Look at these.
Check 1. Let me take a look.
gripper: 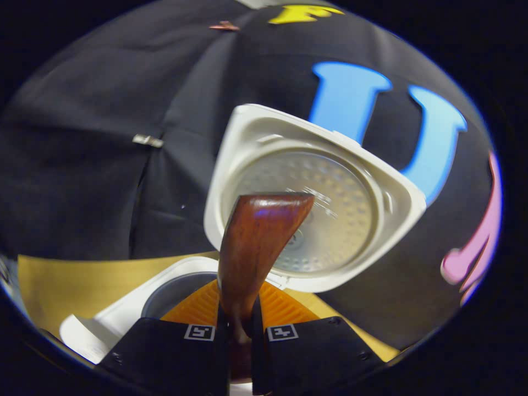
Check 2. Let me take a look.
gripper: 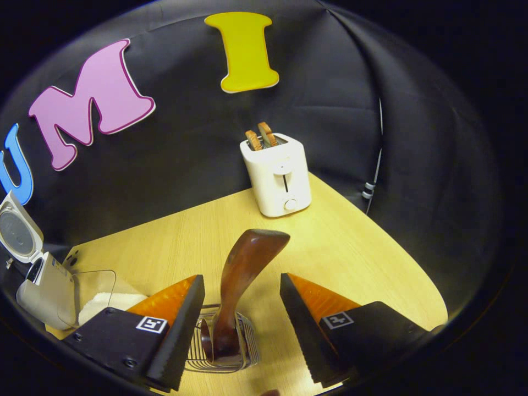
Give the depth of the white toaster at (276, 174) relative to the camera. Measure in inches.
About 12.9 in.

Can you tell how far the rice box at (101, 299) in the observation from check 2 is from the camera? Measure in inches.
About 7.2 in.

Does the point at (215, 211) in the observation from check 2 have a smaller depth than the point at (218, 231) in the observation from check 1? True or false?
False.

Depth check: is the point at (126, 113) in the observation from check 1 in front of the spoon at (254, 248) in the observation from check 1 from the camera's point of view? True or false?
False.

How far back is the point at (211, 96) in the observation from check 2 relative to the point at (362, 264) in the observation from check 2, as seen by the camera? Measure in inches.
About 3.7 in.

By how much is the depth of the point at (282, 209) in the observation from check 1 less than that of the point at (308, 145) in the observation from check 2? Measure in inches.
17.2 in.

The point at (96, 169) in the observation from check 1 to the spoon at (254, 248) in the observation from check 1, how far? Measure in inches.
About 30.1 in.

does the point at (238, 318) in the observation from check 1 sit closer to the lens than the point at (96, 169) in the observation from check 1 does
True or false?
True.

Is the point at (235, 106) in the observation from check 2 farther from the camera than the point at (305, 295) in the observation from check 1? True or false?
False.

